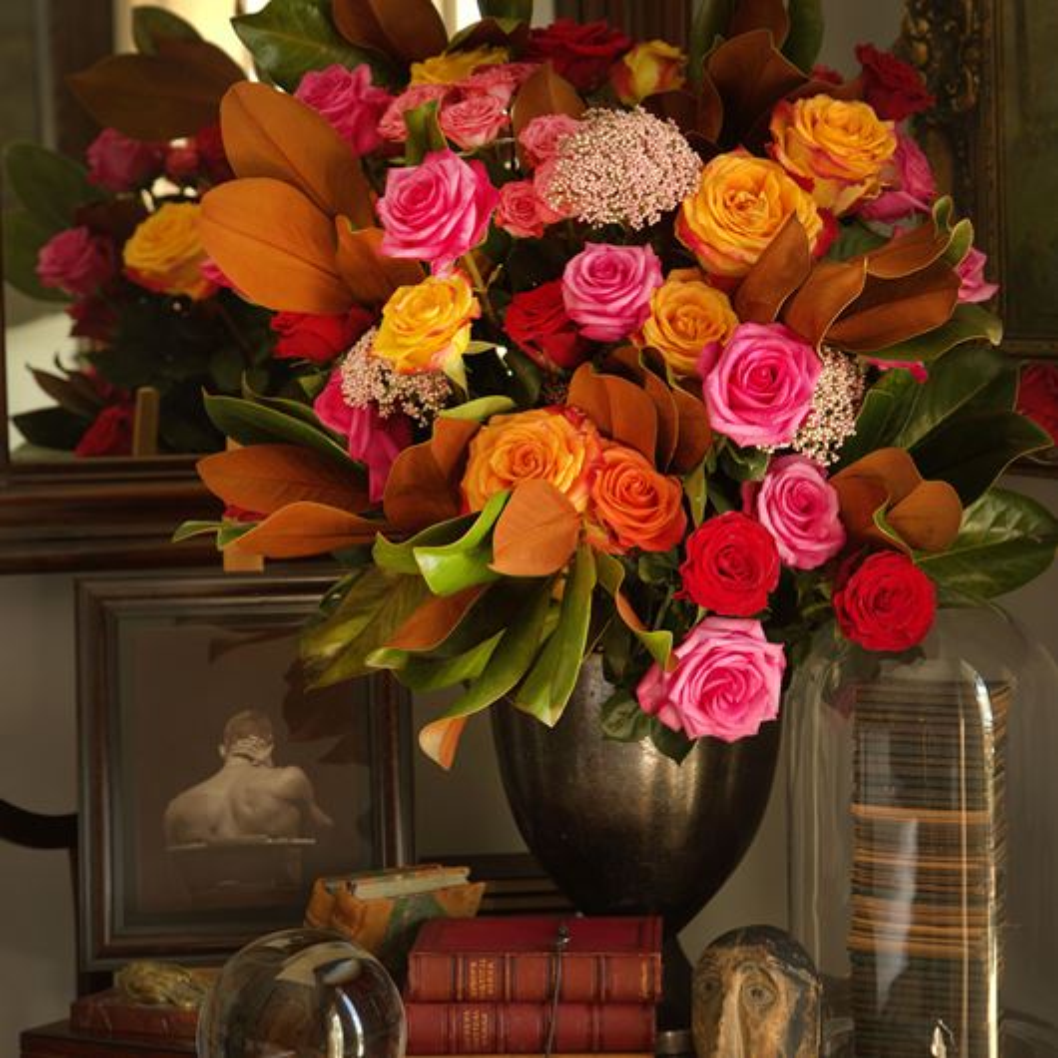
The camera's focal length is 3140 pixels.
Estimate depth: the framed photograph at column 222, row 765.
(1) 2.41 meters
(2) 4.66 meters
(1)
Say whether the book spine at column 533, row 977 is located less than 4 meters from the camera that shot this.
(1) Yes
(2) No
(1)
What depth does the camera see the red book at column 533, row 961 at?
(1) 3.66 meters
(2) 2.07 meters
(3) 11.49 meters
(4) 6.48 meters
(2)
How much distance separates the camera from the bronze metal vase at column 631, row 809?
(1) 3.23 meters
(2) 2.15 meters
(2)
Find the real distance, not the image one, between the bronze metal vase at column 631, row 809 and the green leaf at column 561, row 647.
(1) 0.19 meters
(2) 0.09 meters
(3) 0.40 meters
(1)
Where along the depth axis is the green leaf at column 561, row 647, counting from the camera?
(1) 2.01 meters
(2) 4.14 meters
(1)
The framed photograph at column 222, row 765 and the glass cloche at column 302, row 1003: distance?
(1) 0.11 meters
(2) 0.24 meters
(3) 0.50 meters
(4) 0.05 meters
(3)
